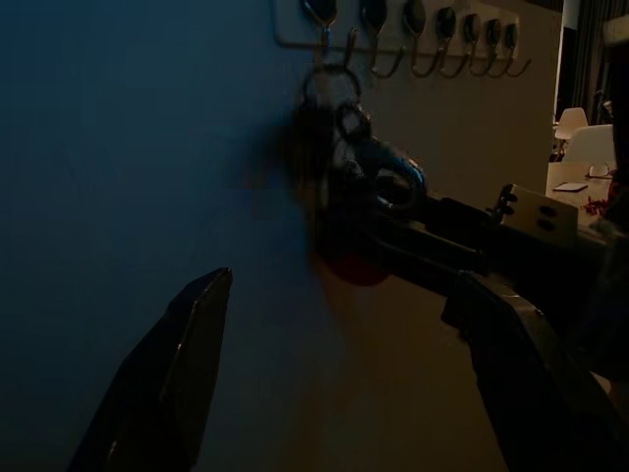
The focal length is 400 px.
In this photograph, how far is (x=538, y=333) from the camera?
7.6cm

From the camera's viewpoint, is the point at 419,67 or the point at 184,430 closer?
the point at 184,430

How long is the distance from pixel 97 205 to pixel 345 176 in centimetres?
10.4

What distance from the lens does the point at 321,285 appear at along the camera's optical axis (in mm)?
216

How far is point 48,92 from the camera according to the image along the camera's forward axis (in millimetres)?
120

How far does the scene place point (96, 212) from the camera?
0.136 meters

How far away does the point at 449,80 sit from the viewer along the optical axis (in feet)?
0.910

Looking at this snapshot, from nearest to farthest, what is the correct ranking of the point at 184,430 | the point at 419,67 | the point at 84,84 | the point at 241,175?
the point at 184,430, the point at 84,84, the point at 241,175, the point at 419,67

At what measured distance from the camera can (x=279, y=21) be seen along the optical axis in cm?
17.5

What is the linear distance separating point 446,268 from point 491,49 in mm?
229

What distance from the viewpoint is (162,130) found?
0.148 meters

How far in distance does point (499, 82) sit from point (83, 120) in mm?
314

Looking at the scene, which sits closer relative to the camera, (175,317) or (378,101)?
(175,317)

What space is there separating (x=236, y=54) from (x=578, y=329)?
169mm

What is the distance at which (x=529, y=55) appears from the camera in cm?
34.2

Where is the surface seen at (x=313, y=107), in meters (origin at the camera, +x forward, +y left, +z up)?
(0.190, 0.001, 0.063)

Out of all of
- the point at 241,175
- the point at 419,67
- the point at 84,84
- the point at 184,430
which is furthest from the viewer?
the point at 419,67

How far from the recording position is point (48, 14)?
0.115 meters

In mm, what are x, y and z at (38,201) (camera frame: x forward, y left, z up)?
(124, 88, 11)

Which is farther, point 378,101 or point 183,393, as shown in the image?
point 378,101

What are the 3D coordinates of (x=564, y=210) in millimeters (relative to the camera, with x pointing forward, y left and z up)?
(155, -99, 10)

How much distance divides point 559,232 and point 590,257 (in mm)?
13

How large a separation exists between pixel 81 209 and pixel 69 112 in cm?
3.2
